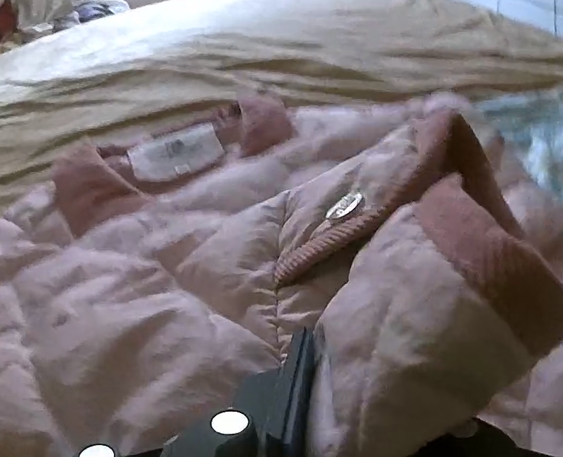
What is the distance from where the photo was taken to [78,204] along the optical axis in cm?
35.5

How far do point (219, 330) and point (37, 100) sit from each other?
29.86 inches

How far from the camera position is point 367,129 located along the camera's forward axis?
347 millimetres

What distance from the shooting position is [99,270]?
0.238 m

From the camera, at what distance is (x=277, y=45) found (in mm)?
722

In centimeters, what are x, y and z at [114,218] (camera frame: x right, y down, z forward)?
(-13.7, -0.8, 33.8)

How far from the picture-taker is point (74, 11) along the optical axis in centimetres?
194.4

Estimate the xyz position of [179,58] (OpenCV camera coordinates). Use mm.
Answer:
(-190, -304, 731)

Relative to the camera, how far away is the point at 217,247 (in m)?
0.240

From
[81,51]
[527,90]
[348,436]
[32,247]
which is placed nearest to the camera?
[348,436]

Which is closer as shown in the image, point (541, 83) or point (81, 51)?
point (541, 83)

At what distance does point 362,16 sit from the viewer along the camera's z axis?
845 mm

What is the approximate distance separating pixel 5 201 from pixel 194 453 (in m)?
0.512

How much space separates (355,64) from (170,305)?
0.512m

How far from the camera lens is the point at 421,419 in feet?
0.208

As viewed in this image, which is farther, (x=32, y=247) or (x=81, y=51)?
(x=81, y=51)

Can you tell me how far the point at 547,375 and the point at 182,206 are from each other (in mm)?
257

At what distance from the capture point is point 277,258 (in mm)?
226

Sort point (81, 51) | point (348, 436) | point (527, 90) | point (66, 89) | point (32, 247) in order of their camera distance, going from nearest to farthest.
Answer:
point (348, 436) < point (32, 247) < point (527, 90) < point (66, 89) < point (81, 51)

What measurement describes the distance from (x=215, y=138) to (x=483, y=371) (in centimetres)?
39.6

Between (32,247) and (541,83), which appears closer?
(32,247)

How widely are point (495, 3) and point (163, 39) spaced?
4.830 feet

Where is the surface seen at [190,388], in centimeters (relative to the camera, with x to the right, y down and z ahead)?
(-3.6, 6.1, 15.8)
